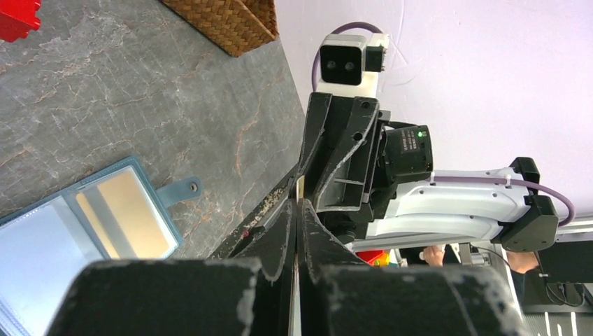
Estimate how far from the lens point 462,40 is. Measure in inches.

24.2 in from the camera.

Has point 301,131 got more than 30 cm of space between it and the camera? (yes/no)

yes

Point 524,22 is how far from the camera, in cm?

57.2 cm or so.

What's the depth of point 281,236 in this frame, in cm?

Looks like 9.6 cm.

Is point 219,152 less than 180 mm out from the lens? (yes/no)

no

